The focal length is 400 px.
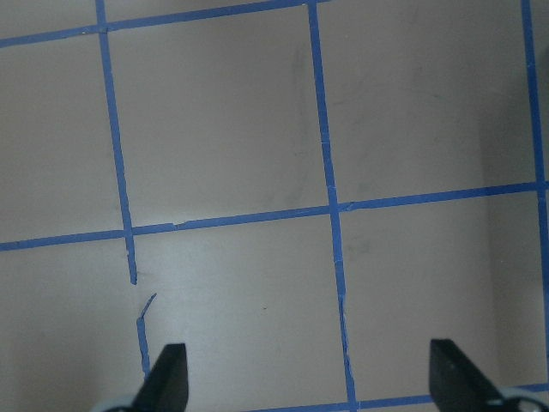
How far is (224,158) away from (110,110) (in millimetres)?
146

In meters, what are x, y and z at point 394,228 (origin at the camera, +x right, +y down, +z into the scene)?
(0.138, 0.026, 0.467)

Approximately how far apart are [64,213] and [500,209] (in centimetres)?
51.5

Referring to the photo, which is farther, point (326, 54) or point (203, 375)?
point (203, 375)

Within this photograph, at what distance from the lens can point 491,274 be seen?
466mm

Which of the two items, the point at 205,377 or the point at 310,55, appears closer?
the point at 310,55

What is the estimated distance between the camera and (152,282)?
1.588 ft

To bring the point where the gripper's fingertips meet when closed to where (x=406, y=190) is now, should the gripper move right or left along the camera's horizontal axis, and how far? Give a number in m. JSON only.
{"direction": "right", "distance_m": 0.139}

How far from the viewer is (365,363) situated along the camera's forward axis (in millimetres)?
480

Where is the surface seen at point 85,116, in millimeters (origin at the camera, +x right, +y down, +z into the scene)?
(-226, -107, 472)

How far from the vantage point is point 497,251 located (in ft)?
1.521

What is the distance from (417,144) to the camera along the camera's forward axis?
45.9 centimetres

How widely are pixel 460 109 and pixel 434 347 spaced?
0.382 meters

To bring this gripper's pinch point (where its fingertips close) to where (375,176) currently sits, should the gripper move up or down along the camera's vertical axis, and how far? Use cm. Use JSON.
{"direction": "up", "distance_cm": 9.2}

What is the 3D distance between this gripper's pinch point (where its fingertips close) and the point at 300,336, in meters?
0.336

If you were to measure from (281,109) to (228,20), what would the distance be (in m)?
0.118

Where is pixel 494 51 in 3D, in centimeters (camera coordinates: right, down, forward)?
(24.6, -17.5, 44.8)

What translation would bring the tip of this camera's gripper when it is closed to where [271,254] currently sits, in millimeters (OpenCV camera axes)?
(-17, 0, 315)

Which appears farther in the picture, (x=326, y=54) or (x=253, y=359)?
(x=253, y=359)

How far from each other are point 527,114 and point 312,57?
0.830 feet

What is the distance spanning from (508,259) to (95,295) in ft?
1.622

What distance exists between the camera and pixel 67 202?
0.481 meters

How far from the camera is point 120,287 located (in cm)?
48.6

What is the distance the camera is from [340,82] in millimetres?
457

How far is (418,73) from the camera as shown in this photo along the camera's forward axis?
453 mm
